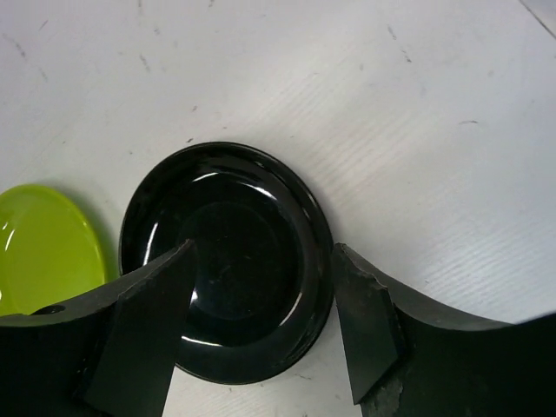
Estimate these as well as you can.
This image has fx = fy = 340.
Let me know the depth of the spot at pixel [247, 185]. Report lengths in inches.
=> That's 8.3 inches.
Let me know the depth of the spot at pixel [294, 124]. Report lengths in inches.
=> That's 8.2 inches.
Let me know the depth of the spot at pixel [385, 48]. Report lengths in inches.
=> That's 7.4 inches.
Let me know the depth of the spot at pixel [345, 47]. Report lengths in inches.
=> That's 7.7 inches.
Let me know the depth of the spot at pixel [488, 368]. Report lengths in inches.
=> That's 1.8 inches.
Let me know the depth of the spot at pixel [203, 400]. Report lengths in inches.
=> That's 9.3 inches.
More than 10 inches between the camera and the spot at pixel [260, 45]?
=> no
Tell me the distance between the spot at pixel [345, 47] and the spot at pixel [294, 124]. Report lengths in inches.
=> Estimated: 2.1 inches.
